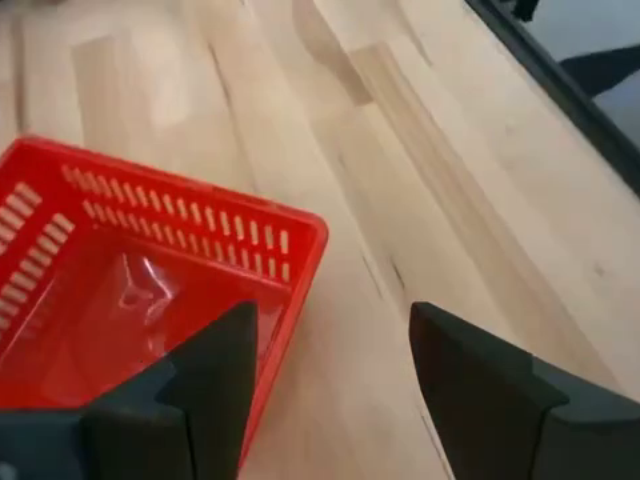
<question>The gripper needs to line up with the red basket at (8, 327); what side-to-side move does that take?</question>
<answer>left: 0.147 m</answer>
<question>Seen from my wrist camera, is the red basket above or below my line, and how far?</question>
<answer>down: 0.051 m</answer>
